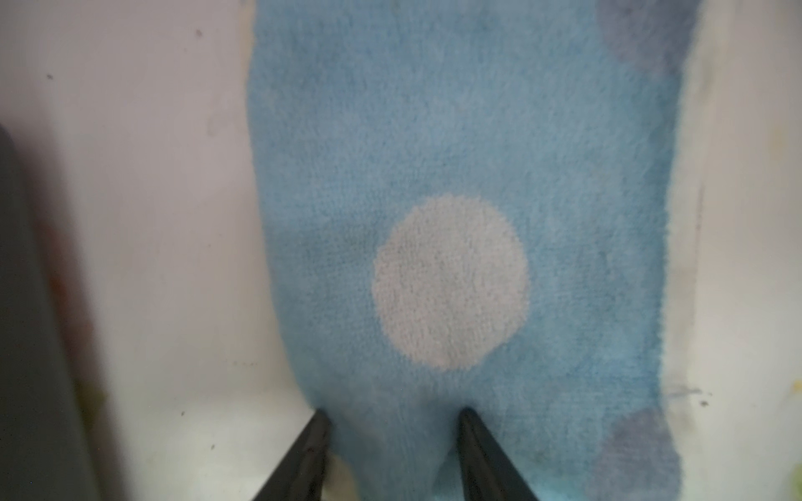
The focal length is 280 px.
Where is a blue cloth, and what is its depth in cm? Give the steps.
Location: (455, 152)
Edge pixels: (267, 250), (665, 250)
Span in pixels = 665 - 267 = 398 px
Real span ≈ 12.7 cm
Distance from the camera = focal length · real span / span in pixels = 280 · 12.7 / 398 = 8.9 cm
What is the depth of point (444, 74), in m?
0.081
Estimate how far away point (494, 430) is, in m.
0.091
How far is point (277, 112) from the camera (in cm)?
8.5
